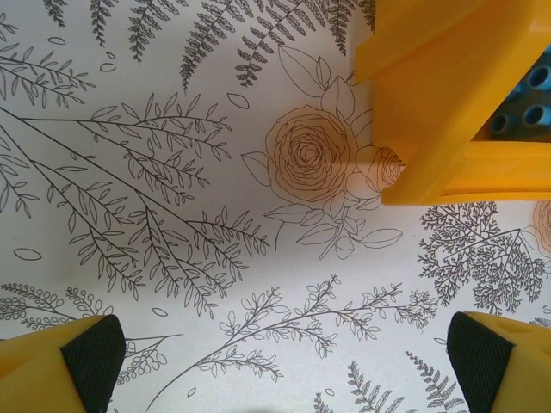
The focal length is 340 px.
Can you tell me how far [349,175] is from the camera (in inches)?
5.64

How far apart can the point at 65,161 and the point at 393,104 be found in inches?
4.66

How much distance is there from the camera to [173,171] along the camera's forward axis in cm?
12.3

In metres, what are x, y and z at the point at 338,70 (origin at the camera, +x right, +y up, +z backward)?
(0.025, 0.057, -0.140)

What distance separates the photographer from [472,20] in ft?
0.270

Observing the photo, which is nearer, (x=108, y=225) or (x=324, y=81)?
(x=108, y=225)

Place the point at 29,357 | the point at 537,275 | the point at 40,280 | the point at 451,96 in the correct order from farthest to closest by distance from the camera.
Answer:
the point at 537,275
the point at 40,280
the point at 451,96
the point at 29,357

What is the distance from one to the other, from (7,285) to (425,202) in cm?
14.2

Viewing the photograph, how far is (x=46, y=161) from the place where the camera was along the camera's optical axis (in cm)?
11.1

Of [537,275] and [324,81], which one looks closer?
[324,81]

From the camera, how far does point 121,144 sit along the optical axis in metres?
0.118

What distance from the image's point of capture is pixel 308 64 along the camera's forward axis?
136 mm

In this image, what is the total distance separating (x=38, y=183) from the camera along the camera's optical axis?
0.111 meters

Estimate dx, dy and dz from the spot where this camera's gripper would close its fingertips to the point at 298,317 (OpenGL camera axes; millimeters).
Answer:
(6, -12, -45)

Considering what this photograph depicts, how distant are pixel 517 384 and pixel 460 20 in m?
0.086

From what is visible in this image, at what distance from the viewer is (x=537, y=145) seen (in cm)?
11.4

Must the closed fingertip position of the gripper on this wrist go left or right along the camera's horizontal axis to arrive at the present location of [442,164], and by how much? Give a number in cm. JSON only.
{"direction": "right", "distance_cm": 4.7}

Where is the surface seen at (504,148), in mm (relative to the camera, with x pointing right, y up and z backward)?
(75, 19, -109)

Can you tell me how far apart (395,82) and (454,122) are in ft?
0.136

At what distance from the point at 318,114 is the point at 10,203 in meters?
0.115

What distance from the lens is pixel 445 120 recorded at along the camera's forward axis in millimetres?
91

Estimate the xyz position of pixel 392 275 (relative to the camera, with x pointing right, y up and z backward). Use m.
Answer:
(0.051, -0.031, -0.151)

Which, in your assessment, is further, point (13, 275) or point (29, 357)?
point (13, 275)

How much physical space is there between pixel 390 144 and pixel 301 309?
0.075 meters

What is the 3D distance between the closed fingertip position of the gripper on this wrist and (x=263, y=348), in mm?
47

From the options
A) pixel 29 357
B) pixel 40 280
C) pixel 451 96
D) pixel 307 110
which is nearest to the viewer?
pixel 29 357

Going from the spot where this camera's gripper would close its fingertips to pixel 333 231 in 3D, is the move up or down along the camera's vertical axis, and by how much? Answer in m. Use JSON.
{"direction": "up", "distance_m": 0.024}
